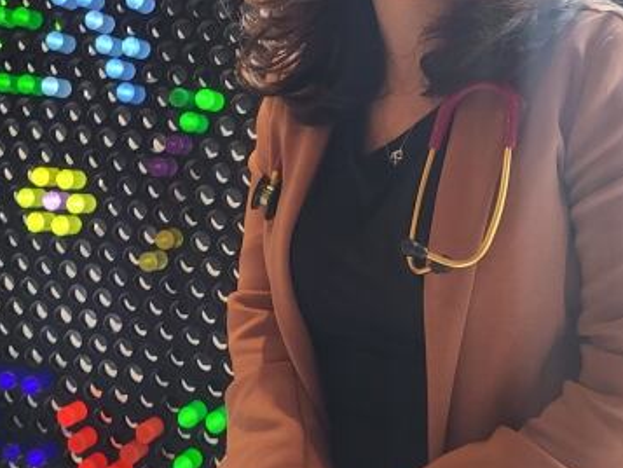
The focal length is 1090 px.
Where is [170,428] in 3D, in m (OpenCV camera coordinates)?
(-0.18, 0.24, 1.38)

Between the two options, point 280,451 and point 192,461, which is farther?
point 192,461

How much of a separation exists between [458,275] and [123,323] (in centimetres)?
58

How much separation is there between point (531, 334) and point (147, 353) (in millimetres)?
589

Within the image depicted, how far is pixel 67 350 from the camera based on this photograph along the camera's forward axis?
142 centimetres

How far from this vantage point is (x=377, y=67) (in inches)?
42.2

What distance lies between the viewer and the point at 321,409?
1094 mm

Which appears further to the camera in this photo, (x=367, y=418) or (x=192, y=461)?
(x=192, y=461)

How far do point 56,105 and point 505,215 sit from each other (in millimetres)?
681

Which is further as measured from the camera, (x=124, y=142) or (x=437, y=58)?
(x=124, y=142)

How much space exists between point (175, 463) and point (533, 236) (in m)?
0.63

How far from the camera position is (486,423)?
0.97m

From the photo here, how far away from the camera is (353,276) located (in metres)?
1.02

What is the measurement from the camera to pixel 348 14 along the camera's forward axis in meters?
1.09

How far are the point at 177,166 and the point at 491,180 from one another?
515 mm

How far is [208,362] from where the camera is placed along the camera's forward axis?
135 cm

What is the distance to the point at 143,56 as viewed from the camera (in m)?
1.33

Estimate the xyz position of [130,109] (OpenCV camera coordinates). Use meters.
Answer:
(-0.23, -0.16, 1.35)

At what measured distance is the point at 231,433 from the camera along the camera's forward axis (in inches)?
44.7

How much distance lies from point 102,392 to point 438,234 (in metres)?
0.62

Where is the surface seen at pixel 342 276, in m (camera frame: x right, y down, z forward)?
(0.03, 0.04, 1.03)
